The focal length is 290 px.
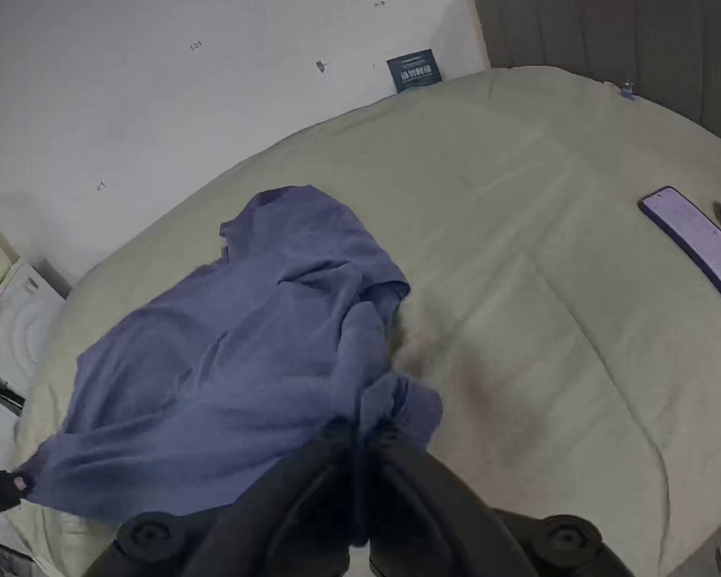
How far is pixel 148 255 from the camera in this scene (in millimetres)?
622

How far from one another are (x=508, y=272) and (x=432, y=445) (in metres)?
0.153

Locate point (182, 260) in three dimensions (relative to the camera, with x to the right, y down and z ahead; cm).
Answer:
(-33.9, -5.5, 48.5)

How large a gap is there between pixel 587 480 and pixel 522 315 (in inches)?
5.03

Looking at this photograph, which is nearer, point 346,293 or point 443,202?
point 346,293

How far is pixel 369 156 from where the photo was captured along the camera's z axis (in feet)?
1.552

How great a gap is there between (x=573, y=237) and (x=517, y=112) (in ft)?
1.116

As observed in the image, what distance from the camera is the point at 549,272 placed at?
0.211m

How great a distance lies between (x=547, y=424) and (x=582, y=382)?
3.9 cm

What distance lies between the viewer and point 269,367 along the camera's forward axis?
0.211 meters

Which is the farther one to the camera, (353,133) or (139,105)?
(139,105)

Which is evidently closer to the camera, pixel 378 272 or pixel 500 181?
pixel 378 272

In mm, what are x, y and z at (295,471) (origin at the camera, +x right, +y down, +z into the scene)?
(-18, 50, 68)

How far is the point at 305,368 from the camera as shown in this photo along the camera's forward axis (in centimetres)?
20.1

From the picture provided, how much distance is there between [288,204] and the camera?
0.397 metres

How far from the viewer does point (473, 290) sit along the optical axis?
0.228 m

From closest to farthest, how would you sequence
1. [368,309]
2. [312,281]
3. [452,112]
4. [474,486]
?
[474,486] < [368,309] < [312,281] < [452,112]

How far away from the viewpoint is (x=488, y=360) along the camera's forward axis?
18.7 cm

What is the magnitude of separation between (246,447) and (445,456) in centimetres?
13.9

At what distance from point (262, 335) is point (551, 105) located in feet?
1.937

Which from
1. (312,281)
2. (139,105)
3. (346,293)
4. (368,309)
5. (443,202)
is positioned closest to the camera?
(368,309)

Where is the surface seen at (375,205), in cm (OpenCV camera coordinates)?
(1.8, -10.5, 35.9)

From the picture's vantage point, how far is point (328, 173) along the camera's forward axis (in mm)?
484
